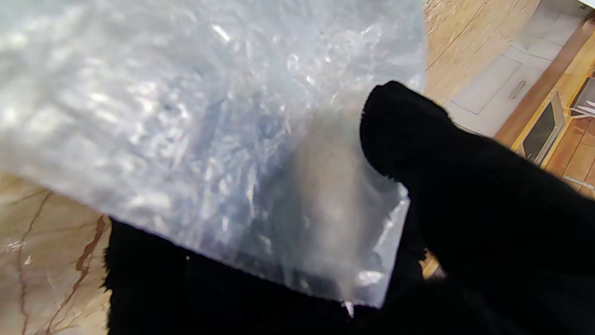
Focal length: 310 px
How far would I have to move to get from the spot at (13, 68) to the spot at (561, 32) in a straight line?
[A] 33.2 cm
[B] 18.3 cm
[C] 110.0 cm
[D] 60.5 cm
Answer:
[C]
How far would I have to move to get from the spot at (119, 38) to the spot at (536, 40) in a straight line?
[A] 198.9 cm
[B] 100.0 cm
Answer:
[B]
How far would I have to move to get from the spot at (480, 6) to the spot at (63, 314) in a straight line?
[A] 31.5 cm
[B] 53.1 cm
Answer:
[B]
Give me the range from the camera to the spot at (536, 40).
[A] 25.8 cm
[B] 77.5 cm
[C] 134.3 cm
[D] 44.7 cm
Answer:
[B]
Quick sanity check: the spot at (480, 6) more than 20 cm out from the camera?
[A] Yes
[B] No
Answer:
[A]
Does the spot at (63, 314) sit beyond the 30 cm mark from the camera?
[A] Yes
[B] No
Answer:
[B]
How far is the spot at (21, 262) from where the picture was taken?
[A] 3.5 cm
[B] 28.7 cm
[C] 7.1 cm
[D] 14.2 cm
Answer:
[D]
